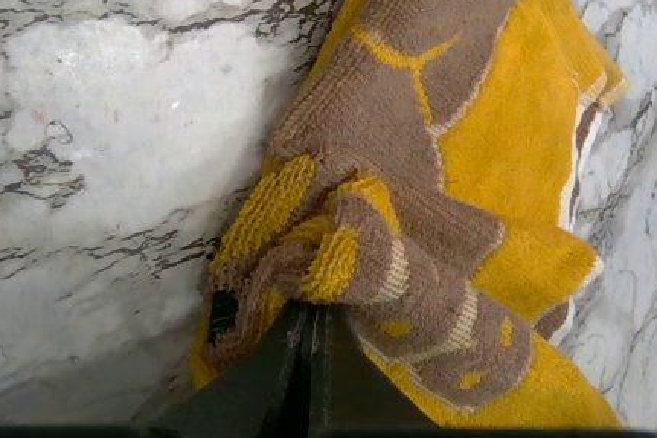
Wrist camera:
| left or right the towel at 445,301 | Right |
